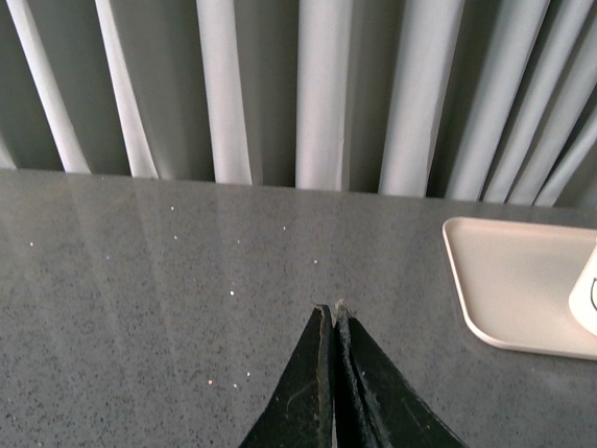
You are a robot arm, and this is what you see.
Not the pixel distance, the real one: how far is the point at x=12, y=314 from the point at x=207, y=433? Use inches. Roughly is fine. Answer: Around 10 inches
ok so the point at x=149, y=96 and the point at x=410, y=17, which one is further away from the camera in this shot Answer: The point at x=149, y=96
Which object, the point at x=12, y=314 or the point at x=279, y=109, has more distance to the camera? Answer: The point at x=279, y=109
